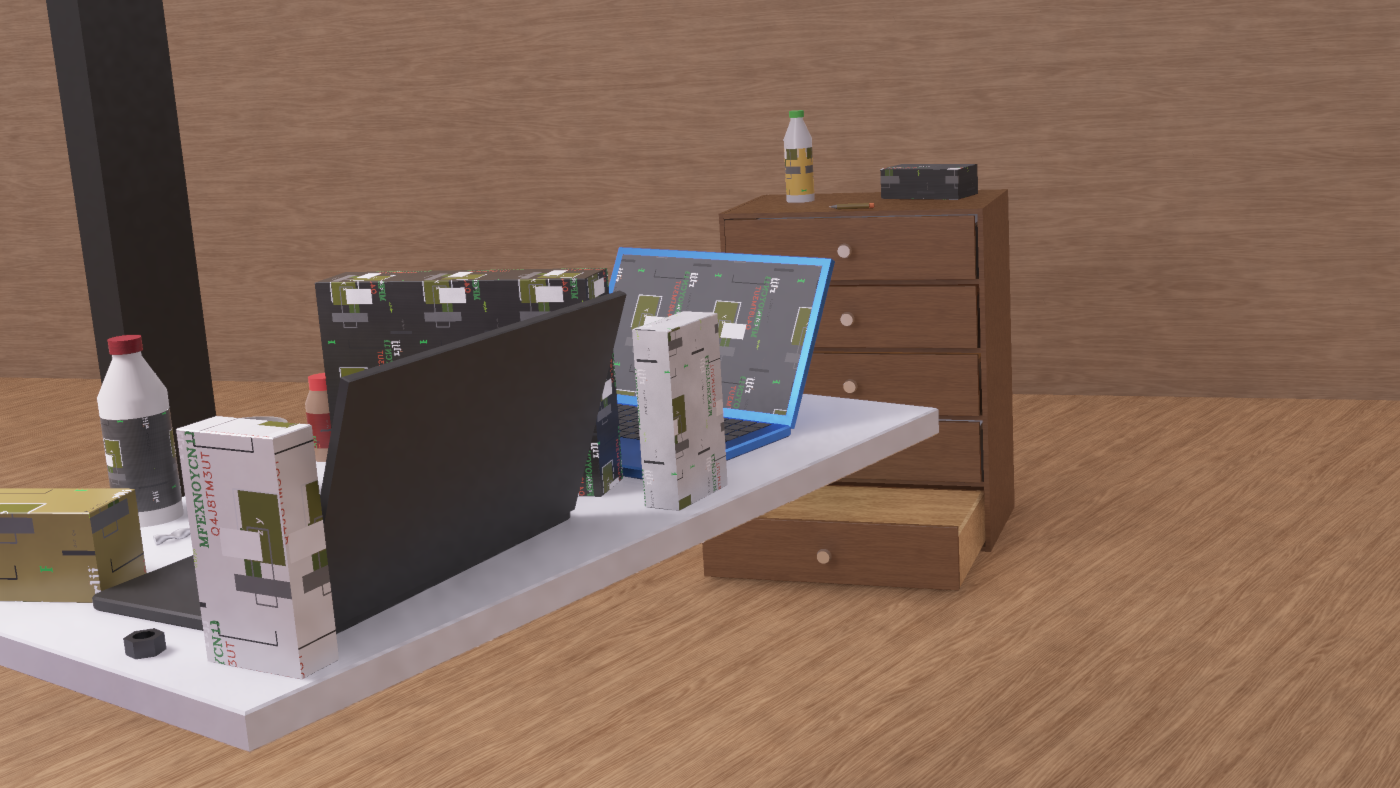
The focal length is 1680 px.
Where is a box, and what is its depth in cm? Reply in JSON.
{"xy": [680, 409], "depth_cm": 151.9}
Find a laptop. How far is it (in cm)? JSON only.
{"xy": [438, 463], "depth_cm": 129.8}
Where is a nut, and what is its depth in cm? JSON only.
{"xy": [144, 643], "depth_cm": 124.6}
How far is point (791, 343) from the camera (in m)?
1.792
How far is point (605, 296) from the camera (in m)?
1.425
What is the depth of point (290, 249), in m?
5.220
